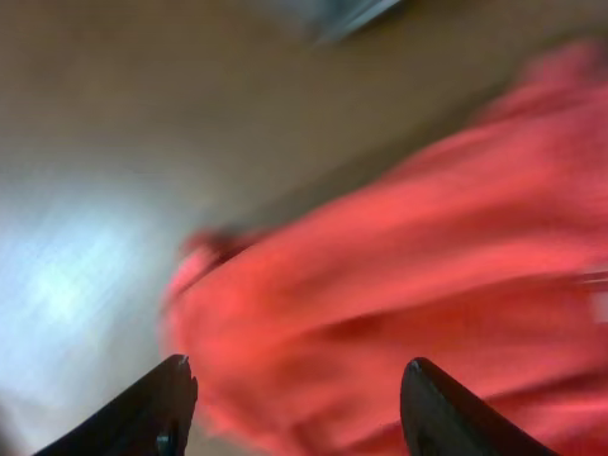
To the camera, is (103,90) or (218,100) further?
(103,90)

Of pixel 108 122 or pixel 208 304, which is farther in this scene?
pixel 108 122

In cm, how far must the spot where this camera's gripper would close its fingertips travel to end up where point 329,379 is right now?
16.8

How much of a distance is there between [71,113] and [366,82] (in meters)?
0.241

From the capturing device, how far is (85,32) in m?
0.333

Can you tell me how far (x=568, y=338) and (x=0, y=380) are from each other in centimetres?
41.9

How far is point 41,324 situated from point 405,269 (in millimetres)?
294

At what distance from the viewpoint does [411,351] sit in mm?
239

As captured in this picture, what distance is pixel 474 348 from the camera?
9.02 inches

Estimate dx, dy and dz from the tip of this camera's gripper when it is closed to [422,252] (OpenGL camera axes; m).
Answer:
(0.068, 0.021, -0.135)

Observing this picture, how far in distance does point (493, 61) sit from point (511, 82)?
0.017 m

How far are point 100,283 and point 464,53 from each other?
30.1 cm

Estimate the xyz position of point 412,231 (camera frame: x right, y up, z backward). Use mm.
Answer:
(60, -2, -231)

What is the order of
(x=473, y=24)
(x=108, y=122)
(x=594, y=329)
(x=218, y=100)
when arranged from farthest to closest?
1. (x=108, y=122)
2. (x=218, y=100)
3. (x=473, y=24)
4. (x=594, y=329)

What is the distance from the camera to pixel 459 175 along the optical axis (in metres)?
0.226

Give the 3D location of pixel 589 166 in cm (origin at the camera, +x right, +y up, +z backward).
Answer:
(14.8, 3.2, -21.4)

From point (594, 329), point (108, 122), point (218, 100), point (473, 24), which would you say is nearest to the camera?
point (594, 329)

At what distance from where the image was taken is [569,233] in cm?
21.3

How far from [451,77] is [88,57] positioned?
0.283 metres

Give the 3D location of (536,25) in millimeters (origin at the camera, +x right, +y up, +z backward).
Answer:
(134, 116, -237)

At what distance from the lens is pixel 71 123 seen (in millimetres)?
332

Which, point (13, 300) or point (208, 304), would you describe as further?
point (13, 300)

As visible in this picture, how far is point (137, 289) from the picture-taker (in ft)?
0.997

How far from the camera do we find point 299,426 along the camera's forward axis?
0.842 feet

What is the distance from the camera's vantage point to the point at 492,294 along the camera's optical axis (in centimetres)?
22.4

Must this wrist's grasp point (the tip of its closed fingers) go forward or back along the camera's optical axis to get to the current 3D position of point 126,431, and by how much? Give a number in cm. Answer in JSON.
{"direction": "back", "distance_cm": 3.4}

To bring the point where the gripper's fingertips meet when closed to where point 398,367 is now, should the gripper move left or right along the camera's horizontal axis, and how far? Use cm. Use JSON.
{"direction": "right", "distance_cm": 5.7}
